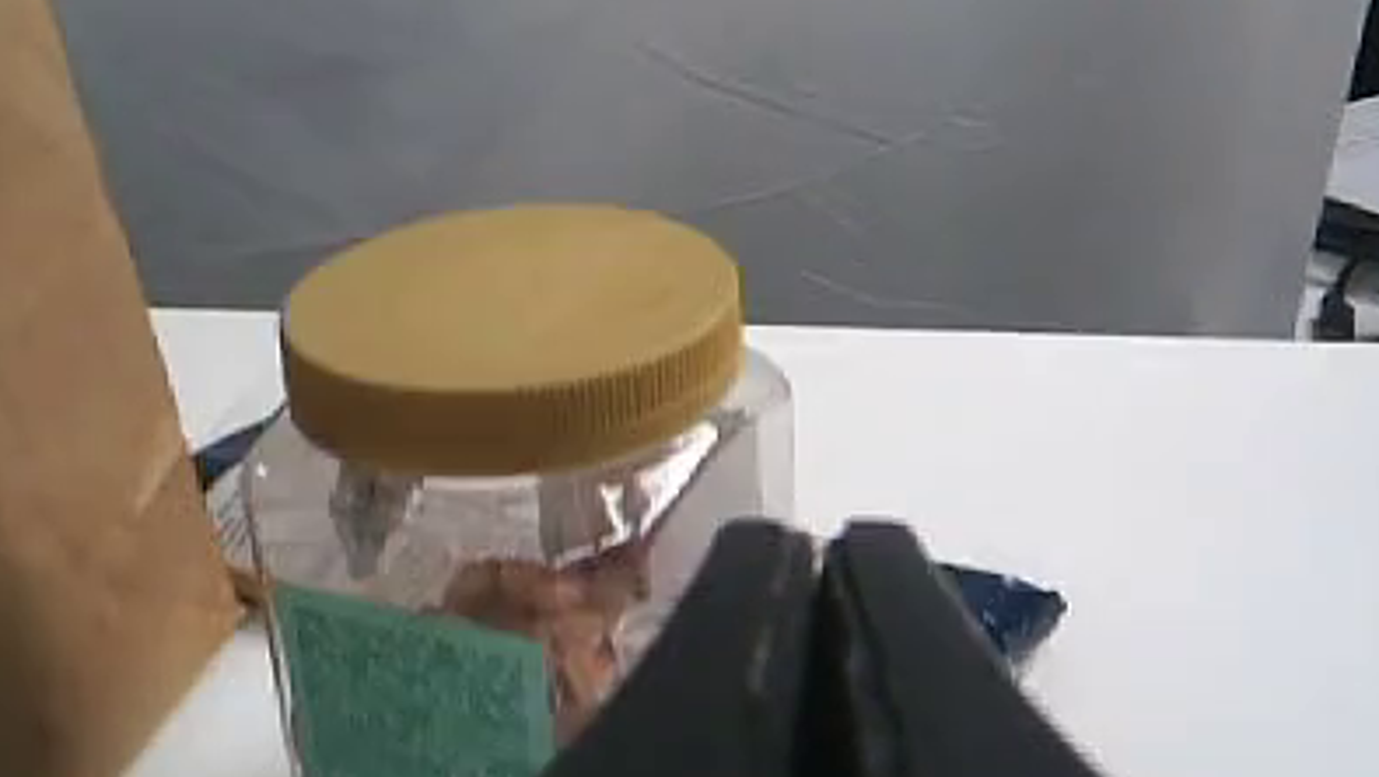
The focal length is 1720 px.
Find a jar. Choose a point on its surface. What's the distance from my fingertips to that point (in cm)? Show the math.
Where the fingertips would meet: pixel (813, 736), depth ≈ 12.0 cm
Jar: pixel (509, 453), depth ≈ 32.5 cm
Forward = object depth - fingertip depth = 32.5 - 12.0 = 20.5 cm
Right of the fingertips ≈ -5.5 cm
Down from the fingertips ≈ 0.4 cm
Straight-line distance = √(forward² + right² + down²) = √(20.5² + (-5.5)² + 0.4²) = 21.2 cm
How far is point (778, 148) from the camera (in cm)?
102.1
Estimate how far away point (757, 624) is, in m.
0.098
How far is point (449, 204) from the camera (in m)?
1.047
